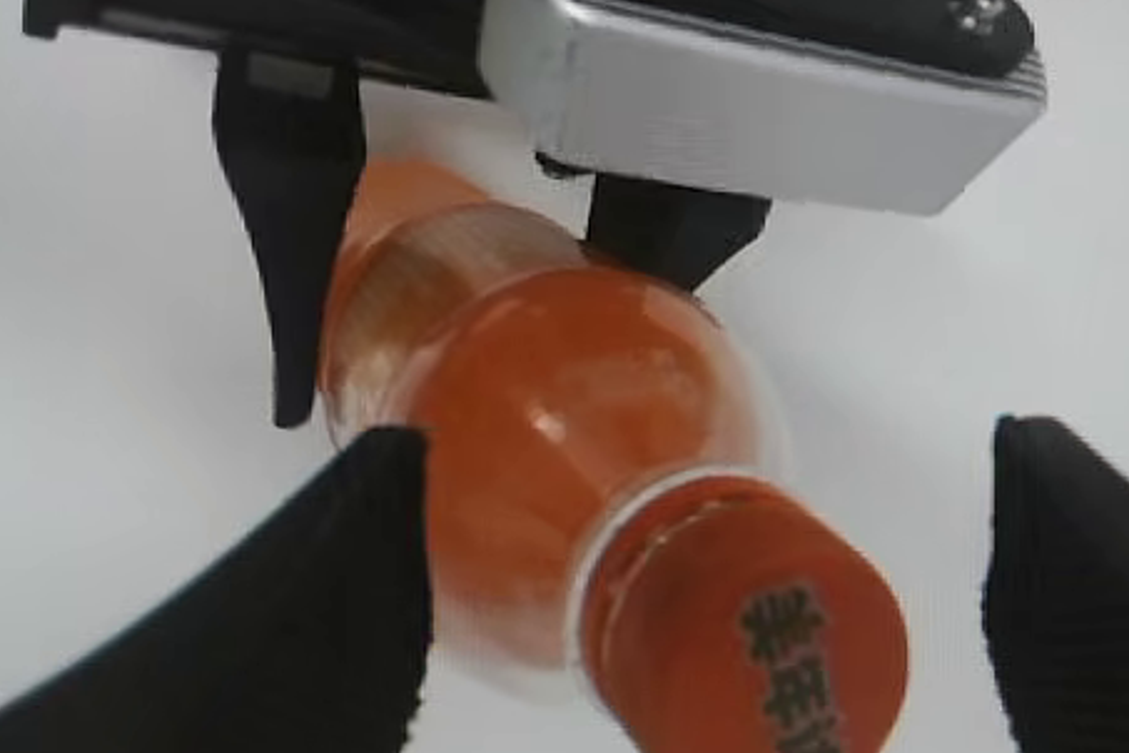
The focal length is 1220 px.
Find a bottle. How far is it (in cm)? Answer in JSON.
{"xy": [611, 542], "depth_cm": 12.4}
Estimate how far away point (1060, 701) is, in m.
0.10
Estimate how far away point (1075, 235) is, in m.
0.43
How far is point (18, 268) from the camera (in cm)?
30.0
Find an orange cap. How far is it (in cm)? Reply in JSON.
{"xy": [743, 642], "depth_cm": 11.2}
